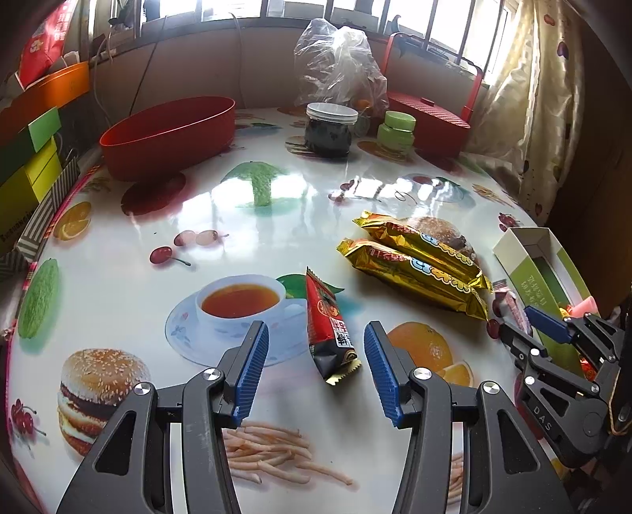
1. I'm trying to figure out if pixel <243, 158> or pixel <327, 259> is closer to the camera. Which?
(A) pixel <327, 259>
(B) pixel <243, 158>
(A)
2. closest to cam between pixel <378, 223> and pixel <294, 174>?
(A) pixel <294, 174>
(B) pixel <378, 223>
(B)
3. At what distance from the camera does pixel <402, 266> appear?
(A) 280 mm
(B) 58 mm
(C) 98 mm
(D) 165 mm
(D)
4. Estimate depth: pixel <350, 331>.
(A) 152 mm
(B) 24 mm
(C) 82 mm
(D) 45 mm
(A)
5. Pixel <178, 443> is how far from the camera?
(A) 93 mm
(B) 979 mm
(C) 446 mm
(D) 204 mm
(A)
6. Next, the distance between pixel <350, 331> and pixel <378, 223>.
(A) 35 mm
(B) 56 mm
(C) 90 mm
(C)
